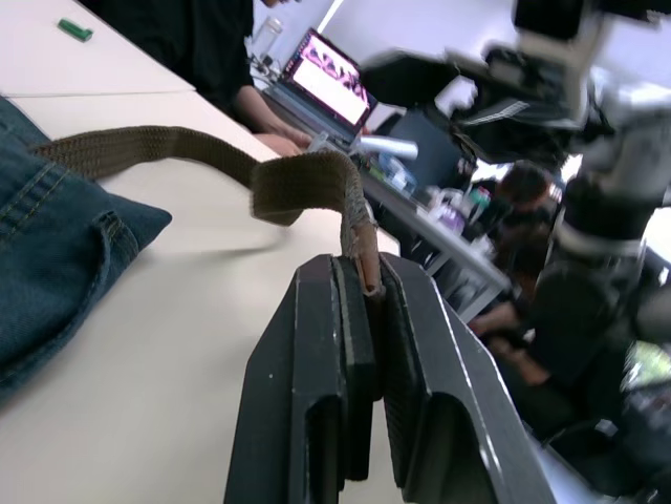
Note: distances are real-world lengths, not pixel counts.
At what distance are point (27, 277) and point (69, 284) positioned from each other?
1.6 cm

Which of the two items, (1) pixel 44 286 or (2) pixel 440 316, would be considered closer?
(2) pixel 440 316

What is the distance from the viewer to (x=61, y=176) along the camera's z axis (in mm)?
216

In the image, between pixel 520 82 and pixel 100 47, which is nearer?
pixel 520 82

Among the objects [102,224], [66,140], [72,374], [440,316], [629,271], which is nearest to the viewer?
[440,316]

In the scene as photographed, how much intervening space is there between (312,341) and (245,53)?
1.04 meters

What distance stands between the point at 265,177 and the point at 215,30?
2.965 ft

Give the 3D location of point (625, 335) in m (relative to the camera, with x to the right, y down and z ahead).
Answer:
(0.256, 0.072, 0.353)

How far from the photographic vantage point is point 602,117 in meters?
0.26

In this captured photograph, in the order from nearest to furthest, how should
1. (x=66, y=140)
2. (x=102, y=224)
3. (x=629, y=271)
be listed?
(x=102, y=224) < (x=66, y=140) < (x=629, y=271)

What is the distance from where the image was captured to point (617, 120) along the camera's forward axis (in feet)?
0.90

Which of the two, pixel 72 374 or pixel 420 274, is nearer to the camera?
pixel 420 274

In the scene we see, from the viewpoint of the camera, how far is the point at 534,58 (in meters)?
0.22

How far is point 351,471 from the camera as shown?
0.07 metres

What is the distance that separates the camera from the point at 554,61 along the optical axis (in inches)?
8.47

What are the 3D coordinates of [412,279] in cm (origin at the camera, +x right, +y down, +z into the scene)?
(1.5, 0.5, 7.6)

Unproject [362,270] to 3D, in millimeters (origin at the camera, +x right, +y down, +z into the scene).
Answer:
(6, 4, 81)

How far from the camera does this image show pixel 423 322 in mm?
66

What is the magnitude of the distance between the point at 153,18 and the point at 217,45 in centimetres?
13.6

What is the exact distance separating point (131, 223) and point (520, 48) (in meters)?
0.24

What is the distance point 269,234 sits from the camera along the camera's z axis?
15.75 inches

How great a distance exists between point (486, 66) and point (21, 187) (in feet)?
0.81

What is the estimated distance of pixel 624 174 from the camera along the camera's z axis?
0.30m
